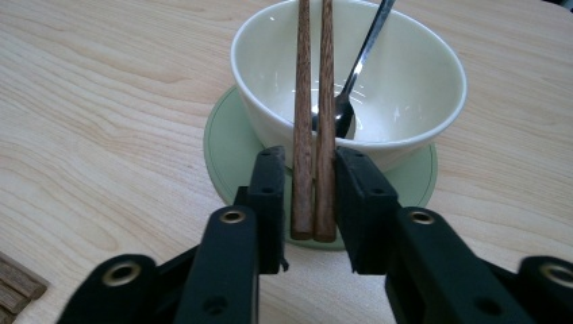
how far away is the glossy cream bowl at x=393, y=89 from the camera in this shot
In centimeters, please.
19.6 cm.
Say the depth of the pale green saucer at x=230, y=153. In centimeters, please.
19.1 cm.
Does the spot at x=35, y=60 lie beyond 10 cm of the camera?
Yes.
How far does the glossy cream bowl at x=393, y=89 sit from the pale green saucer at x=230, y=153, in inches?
4.6 in.
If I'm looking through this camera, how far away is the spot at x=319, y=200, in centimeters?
9.3 cm.
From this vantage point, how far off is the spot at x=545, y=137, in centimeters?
22.5 cm.
